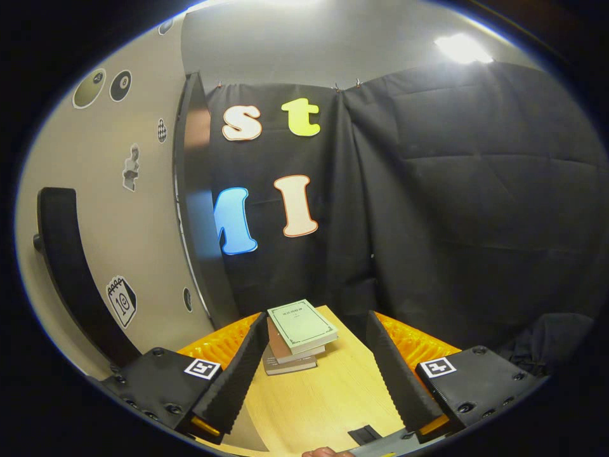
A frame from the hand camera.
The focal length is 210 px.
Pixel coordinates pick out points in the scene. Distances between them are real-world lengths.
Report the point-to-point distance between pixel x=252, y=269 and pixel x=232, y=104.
approximately 906 mm

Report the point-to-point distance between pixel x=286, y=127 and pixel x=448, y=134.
approximately 755 mm

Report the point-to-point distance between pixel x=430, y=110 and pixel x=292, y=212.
approximately 857 mm

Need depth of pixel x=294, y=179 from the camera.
approximately 933 mm

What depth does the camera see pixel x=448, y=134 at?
approximately 603 mm

